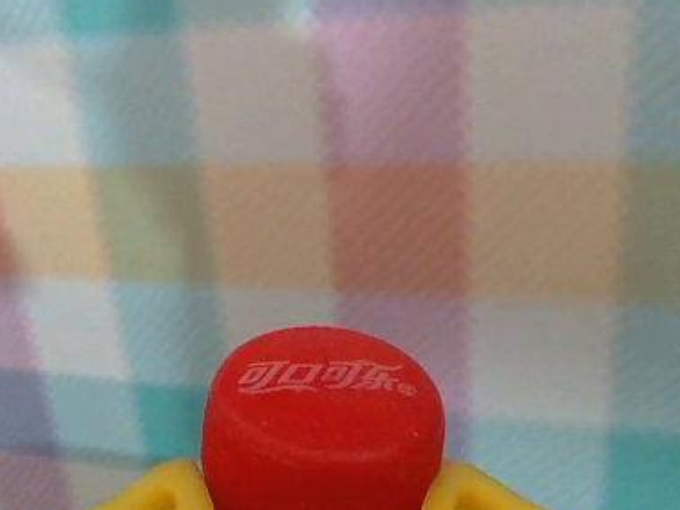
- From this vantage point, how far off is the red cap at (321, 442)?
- 3.1 inches
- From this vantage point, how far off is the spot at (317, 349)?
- 3.7 inches
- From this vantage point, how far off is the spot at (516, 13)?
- 15.3 inches
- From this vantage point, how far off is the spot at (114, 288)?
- 20.7 inches
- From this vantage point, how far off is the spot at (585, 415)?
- 18.2 inches
